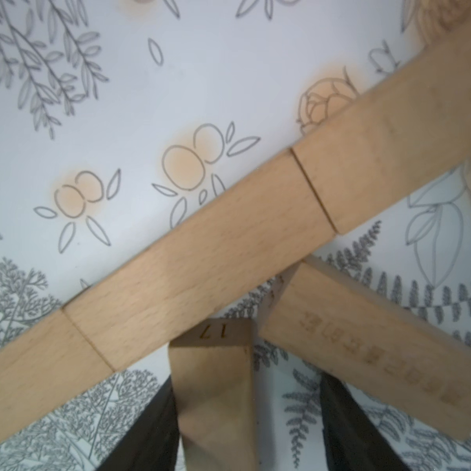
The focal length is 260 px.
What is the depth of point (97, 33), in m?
0.070
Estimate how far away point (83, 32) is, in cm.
7.0
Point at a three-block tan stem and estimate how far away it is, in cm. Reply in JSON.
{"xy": [193, 261], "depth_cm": 7.1}
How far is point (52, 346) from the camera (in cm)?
7.9
